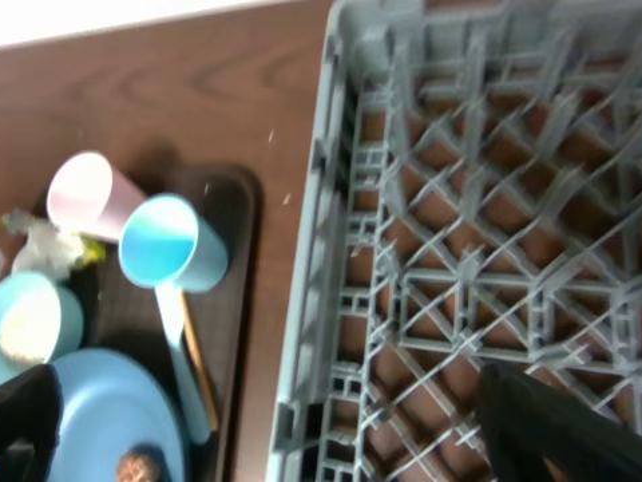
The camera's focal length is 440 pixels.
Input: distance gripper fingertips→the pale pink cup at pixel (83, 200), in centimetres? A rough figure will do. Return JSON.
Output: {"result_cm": 39}
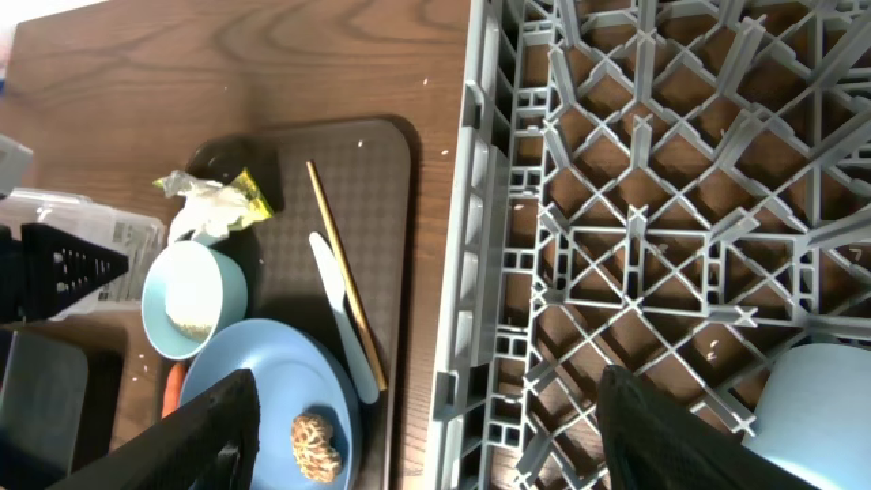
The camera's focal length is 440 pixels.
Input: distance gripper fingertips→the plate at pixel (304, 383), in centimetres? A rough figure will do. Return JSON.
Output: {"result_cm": 37}
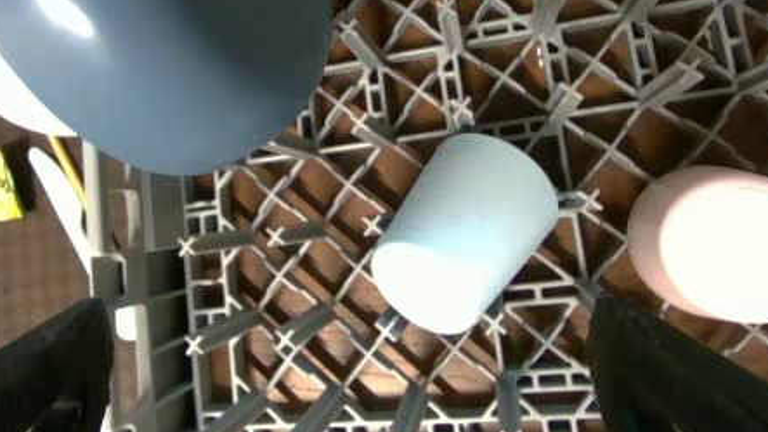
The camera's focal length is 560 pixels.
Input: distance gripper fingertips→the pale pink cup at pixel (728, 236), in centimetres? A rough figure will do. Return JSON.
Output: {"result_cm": 20}
